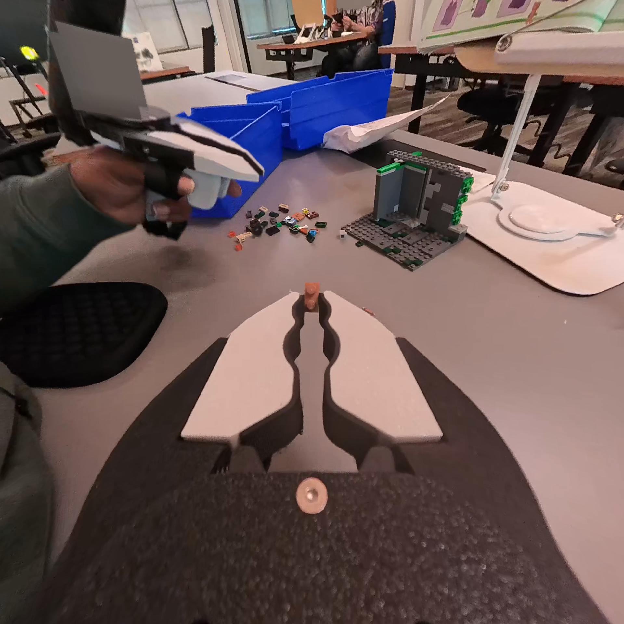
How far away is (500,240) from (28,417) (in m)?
0.50

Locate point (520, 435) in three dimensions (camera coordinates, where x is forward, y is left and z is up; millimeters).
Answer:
(179, -143, -85)

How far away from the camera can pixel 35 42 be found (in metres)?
3.57

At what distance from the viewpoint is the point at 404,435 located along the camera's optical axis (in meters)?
0.06

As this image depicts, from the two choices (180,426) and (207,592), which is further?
(180,426)

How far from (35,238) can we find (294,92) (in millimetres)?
487

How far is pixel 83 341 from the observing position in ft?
0.82

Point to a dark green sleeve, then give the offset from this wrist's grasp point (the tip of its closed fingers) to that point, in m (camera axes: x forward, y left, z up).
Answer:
(32, 216), offset (0.100, 0.261, 0.081)

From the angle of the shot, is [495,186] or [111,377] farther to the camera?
[495,186]

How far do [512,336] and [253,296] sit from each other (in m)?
0.26

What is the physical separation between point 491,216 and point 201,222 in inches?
16.97

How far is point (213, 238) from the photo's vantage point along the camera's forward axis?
0.39 metres

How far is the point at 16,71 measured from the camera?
3.66 m

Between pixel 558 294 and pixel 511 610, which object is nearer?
pixel 511 610

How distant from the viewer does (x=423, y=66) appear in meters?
1.71

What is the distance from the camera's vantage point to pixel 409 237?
333 millimetres

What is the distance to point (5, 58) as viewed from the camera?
345.1cm

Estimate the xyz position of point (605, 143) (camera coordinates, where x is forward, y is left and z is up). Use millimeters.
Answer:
(1569, -1760, 1012)
